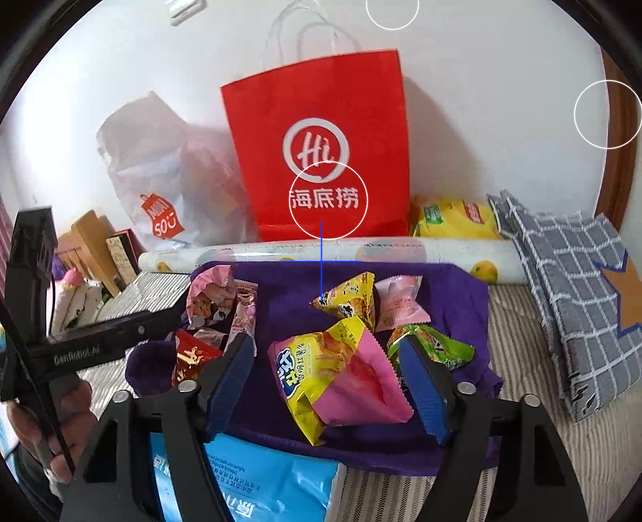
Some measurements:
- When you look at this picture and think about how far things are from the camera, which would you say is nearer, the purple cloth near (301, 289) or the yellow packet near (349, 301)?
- The yellow packet.
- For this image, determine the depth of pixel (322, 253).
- 11.8 inches.
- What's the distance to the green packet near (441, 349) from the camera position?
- 6.9 inches.
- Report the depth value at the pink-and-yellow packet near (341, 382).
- 5.6 inches.
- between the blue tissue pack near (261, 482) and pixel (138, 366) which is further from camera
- Pixel (138, 366).
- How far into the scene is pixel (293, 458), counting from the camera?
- 4.3 inches.
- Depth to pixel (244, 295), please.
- 11.1 inches.
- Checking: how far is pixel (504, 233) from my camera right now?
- 11.2 inches.
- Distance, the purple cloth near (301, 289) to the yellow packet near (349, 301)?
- 3.7 inches.
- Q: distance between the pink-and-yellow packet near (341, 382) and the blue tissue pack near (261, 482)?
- 3.1 inches.
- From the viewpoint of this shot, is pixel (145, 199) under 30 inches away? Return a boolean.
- True
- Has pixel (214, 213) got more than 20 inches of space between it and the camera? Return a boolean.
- False
